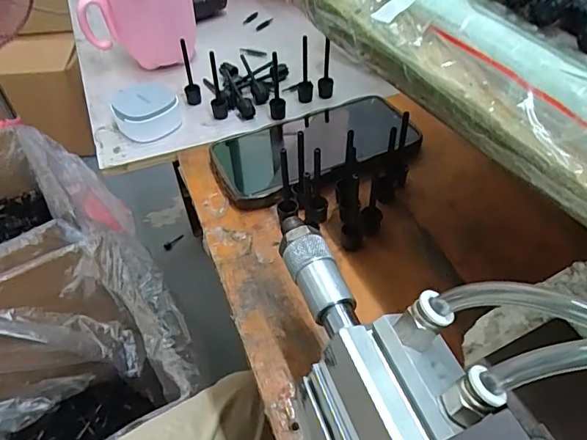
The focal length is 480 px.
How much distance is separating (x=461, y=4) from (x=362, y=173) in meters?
0.145

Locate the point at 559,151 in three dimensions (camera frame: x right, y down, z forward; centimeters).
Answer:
(9.5, -2.5, 17.1)

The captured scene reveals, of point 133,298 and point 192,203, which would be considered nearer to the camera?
point 192,203

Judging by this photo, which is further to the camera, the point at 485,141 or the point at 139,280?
the point at 139,280

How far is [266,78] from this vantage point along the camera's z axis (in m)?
0.477

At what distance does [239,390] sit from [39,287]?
1.295 ft

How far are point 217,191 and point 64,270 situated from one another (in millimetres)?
426

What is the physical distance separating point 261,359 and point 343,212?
116 millimetres

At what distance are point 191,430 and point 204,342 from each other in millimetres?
720

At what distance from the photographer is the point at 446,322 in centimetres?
17.2

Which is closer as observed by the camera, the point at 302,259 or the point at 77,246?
the point at 302,259

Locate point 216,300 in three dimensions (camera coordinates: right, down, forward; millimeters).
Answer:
(-187, 194, 1157)

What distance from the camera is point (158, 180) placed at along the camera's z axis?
1318 mm

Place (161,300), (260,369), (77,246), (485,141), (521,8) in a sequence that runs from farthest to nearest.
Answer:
(77,246)
(161,300)
(260,369)
(521,8)
(485,141)

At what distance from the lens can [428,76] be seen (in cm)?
21.6

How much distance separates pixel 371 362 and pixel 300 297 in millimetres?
135

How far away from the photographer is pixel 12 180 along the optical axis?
3.098 feet

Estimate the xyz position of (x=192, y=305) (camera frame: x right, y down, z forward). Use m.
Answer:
(-0.246, 0.208, 1.165)

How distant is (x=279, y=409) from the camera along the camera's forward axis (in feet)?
0.847

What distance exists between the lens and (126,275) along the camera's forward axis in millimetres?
664

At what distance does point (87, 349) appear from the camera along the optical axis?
71.7cm

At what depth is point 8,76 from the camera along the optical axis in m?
1.342

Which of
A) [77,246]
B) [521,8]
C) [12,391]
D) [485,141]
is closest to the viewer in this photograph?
[485,141]
